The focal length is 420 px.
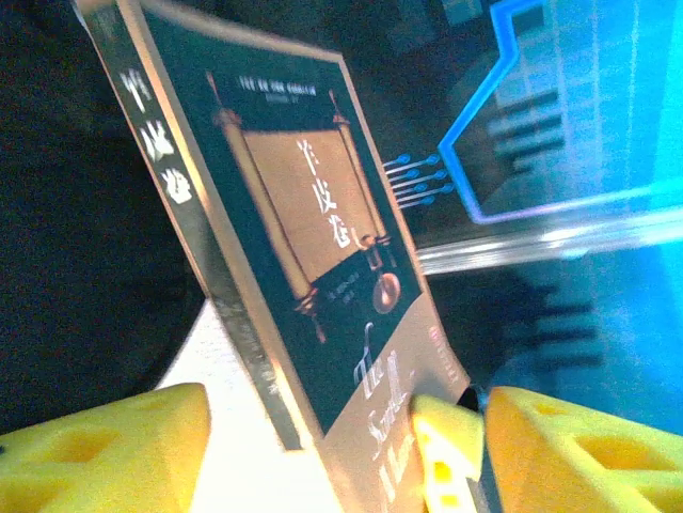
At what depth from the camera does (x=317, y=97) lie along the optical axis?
197 millimetres

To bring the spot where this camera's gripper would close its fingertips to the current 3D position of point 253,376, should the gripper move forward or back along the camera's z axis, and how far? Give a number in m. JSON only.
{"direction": "forward", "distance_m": 0.034}

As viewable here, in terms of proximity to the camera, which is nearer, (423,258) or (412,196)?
(412,196)

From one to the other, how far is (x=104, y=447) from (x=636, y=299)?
2.536ft

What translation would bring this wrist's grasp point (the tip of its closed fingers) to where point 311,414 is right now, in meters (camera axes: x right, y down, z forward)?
(-0.011, 0.015, 0.036)

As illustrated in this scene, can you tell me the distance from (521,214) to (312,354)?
66.7cm

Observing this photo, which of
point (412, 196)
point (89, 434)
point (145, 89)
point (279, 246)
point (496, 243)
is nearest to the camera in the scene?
point (89, 434)

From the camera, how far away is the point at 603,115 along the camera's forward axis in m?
0.517

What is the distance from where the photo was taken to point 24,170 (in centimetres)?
20.0

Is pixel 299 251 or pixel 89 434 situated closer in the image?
pixel 89 434

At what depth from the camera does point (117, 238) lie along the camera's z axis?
0.235 metres

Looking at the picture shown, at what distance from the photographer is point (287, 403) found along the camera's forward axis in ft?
0.412

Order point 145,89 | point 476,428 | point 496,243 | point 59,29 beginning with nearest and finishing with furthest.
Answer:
1. point 145,89
2. point 476,428
3. point 59,29
4. point 496,243

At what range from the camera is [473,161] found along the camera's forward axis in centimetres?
60.9

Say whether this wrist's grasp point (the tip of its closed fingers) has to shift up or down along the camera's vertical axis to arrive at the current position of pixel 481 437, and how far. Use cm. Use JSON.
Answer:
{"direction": "down", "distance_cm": 4.4}

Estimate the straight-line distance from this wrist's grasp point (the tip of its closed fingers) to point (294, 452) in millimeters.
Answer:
50

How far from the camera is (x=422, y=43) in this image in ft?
1.476

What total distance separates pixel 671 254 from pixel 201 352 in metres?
0.719

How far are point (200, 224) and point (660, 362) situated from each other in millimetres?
720

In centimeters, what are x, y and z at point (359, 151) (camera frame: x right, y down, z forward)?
(0.9, -5.6, 22.3)

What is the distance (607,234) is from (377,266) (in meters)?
0.663

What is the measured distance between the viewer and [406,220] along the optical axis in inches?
29.88

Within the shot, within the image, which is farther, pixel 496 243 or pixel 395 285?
pixel 496 243

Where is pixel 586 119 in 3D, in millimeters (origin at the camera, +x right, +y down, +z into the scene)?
(312, -174, 524)

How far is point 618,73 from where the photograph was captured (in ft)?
1.523

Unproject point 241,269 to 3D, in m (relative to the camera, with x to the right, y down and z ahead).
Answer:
(-0.029, 0.004, 0.122)

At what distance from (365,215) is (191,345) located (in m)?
0.202
